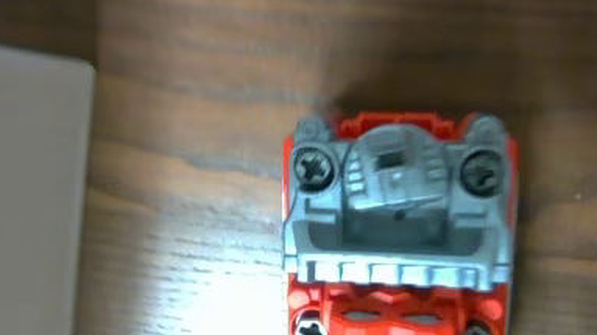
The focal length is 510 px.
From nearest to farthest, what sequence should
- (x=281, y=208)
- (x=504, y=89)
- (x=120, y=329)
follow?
(x=504, y=89), (x=281, y=208), (x=120, y=329)

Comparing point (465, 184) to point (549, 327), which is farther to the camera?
point (549, 327)

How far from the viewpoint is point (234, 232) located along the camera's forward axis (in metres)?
0.192

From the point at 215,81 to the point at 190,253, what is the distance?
0.066 metres

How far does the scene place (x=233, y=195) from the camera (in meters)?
0.190

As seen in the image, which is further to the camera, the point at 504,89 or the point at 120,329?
the point at 120,329

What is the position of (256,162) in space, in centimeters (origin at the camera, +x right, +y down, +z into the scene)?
(-1.5, -0.1, 18.7)

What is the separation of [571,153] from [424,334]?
91mm

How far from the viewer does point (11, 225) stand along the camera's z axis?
0.553 feet

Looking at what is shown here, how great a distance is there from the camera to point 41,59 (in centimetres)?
17.3

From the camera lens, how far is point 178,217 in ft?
0.644

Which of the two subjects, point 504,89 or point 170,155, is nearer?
point 504,89

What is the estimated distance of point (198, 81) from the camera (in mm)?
188

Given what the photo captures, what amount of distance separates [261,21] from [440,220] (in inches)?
3.91

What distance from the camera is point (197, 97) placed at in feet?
0.620

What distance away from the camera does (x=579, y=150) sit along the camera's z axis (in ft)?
0.528

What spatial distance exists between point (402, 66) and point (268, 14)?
5.0 cm

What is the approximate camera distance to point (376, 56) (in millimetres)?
173

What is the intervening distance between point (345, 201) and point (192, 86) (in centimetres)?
9.0

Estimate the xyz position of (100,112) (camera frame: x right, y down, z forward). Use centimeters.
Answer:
(-7.4, -2.0, 19.8)

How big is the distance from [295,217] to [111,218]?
10.6 centimetres

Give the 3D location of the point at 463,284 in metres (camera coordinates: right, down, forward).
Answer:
(0.039, 0.027, 0.114)

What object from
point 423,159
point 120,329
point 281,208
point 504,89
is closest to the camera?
point 423,159
